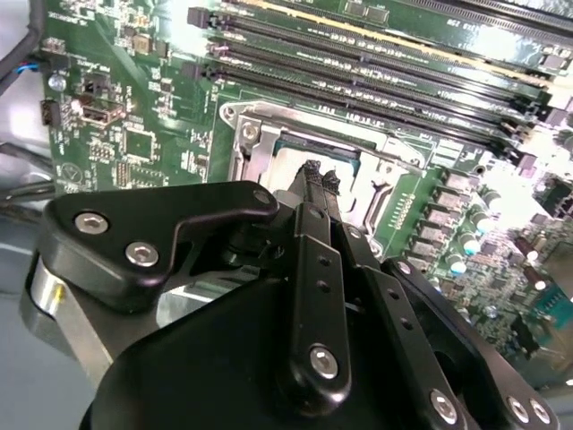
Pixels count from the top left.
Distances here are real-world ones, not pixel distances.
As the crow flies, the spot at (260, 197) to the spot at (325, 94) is 74 mm.
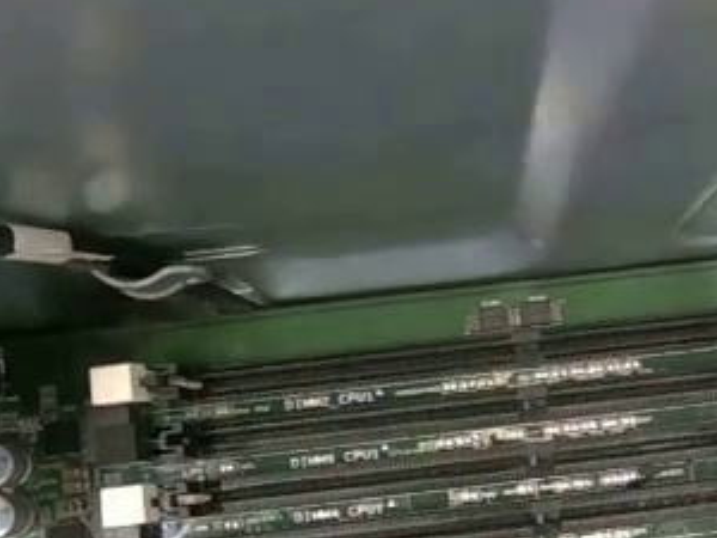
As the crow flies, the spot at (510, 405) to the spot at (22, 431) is 89 mm.
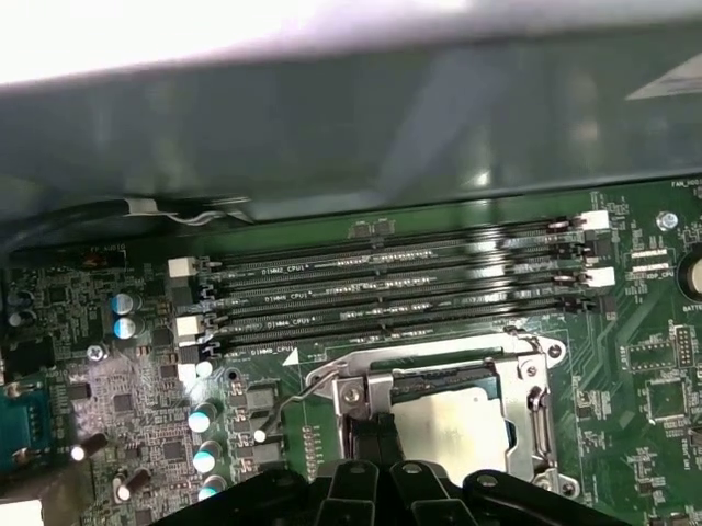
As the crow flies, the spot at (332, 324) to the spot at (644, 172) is 129 mm.
